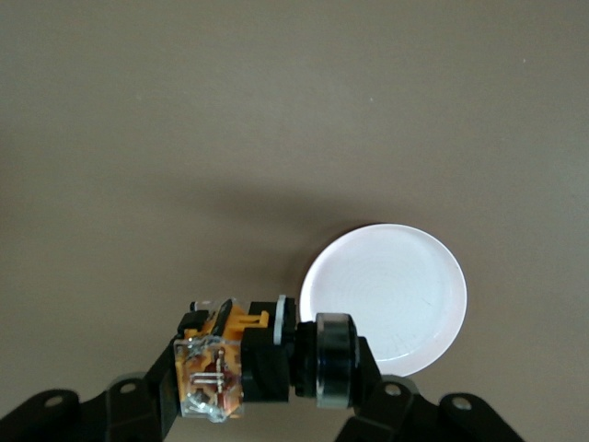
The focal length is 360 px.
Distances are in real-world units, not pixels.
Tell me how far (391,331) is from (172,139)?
0.326 metres

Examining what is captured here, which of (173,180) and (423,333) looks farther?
(423,333)

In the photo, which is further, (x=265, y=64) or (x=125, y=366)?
(x=125, y=366)

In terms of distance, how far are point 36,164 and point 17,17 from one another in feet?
0.471

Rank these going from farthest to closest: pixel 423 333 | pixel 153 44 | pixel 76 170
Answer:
pixel 423 333, pixel 76 170, pixel 153 44

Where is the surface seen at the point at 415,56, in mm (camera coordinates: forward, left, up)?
(362, -122, 170)

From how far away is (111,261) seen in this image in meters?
0.401

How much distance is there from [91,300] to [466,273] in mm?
434

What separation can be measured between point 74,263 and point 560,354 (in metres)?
0.585

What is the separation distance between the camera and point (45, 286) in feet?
1.333

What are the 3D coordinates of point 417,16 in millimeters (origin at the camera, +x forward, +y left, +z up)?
(355, -122, 208)

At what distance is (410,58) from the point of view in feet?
1.190

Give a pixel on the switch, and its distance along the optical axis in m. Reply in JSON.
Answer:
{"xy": [262, 360], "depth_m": 0.125}

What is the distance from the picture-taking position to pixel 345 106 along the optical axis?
1.218 ft

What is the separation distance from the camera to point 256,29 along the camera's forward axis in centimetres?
35.7

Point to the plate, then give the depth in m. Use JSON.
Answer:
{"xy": [397, 291], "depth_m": 0.407}

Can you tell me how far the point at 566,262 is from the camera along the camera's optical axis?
0.406 m

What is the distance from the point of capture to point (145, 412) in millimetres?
100

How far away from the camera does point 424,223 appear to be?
395 mm
